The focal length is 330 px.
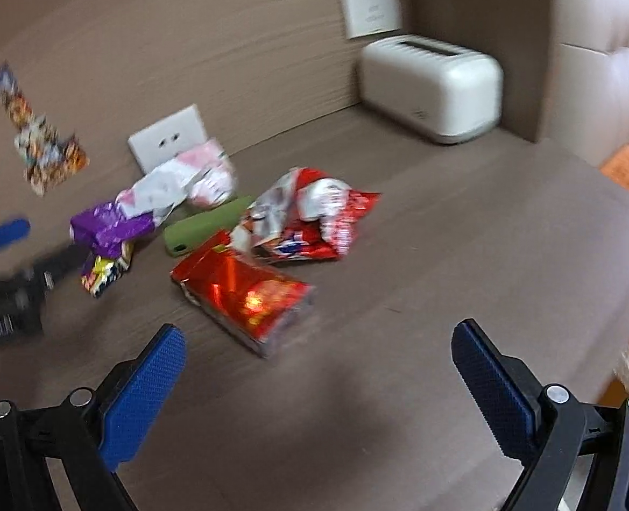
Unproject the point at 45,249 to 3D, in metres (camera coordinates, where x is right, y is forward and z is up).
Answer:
(-0.360, 0.334, 0.002)

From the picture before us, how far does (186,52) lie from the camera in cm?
29.0

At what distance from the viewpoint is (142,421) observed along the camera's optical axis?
0.076m

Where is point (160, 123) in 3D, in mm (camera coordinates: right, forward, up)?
(-174, 322, 146)

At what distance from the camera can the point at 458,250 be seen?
0.807ft

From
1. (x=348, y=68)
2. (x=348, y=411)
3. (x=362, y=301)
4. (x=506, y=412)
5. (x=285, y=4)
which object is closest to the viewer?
(x=506, y=412)

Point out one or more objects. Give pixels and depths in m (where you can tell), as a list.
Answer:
- pink-and-white wrapper (184, 183)
- brown countertop (454, 270): 0.234 m
- crumpled red-and-white bag (309, 217): 0.223 m
- wall socket (169, 138): 0.336 m
- green packet (206, 227)
- shiny red snack bag (243, 297): 0.207 m

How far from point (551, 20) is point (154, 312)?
474mm

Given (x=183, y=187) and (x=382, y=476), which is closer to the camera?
(x=382, y=476)

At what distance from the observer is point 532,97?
284 mm

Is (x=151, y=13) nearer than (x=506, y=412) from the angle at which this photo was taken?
No

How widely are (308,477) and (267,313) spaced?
10.5cm

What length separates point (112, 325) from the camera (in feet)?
0.836

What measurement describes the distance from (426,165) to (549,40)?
0.205m

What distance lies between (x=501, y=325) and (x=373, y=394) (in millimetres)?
99

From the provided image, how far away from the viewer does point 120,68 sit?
0.865 ft

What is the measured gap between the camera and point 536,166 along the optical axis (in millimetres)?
294

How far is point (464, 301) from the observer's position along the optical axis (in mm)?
216
